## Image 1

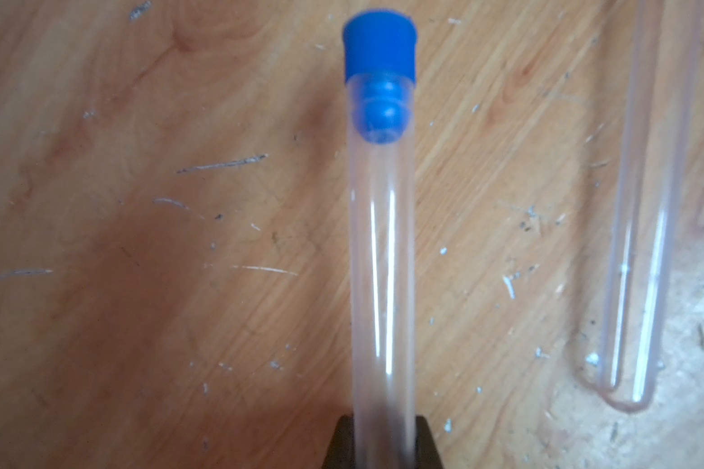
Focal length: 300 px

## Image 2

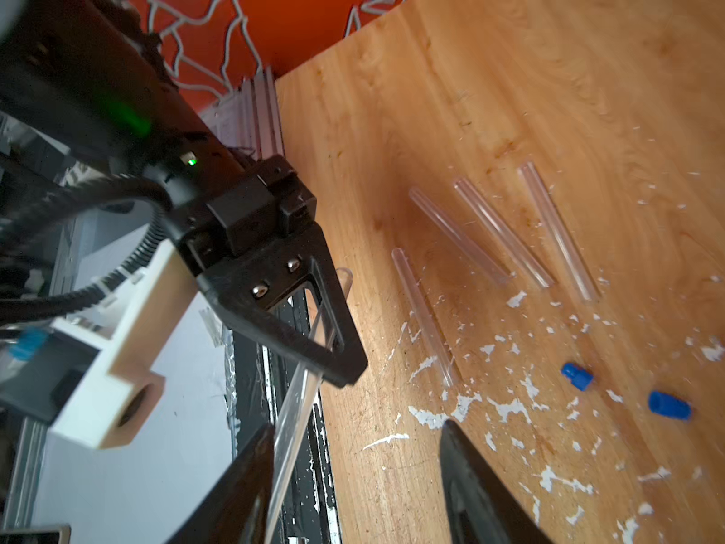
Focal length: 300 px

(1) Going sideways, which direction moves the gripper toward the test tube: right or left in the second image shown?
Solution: Right
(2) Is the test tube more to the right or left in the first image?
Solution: Right
